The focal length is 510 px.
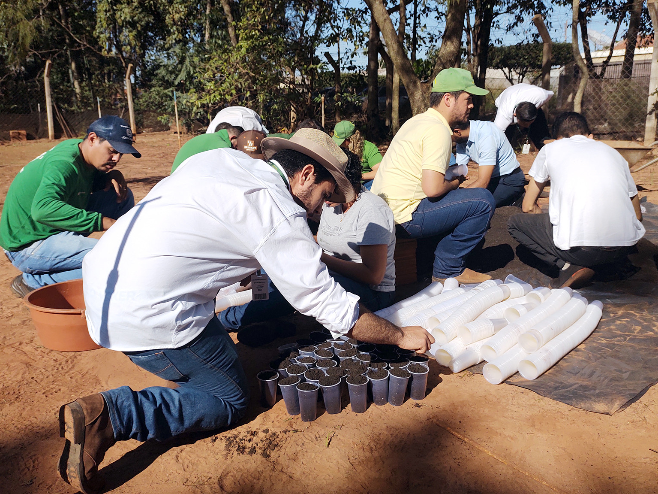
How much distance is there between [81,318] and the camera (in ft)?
10.6

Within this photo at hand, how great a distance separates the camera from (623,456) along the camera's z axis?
2220mm

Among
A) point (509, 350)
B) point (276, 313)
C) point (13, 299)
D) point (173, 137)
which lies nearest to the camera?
point (509, 350)

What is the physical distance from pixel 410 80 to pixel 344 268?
16.0 ft

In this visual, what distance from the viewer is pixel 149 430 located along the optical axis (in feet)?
7.21

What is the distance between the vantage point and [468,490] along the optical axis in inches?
81.1

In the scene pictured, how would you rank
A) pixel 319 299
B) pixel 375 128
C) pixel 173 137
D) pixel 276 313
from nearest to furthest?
1. pixel 319 299
2. pixel 276 313
3. pixel 375 128
4. pixel 173 137

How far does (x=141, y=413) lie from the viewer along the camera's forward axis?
85.6 inches

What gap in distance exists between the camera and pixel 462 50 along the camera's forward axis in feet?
50.7

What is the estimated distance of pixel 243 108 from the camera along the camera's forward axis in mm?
5493

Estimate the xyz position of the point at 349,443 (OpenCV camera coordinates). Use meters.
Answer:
(0.10, 0.92, 2.39)

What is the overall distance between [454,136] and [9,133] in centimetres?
1686

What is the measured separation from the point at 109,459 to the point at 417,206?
2783 mm

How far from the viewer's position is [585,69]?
10.7 metres

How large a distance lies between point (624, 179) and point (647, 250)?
1185 mm

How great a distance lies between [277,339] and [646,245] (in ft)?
11.1

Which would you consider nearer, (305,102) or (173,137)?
(305,102)

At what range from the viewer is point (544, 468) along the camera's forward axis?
2159mm

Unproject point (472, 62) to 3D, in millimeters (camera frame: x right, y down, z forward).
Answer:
(3819, -4908, 13610)

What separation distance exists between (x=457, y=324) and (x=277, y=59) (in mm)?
8689

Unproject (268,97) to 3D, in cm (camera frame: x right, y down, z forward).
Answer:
(-127, -316, 1072)

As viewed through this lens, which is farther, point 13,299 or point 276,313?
point 13,299

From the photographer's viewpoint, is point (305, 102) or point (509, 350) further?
point (305, 102)
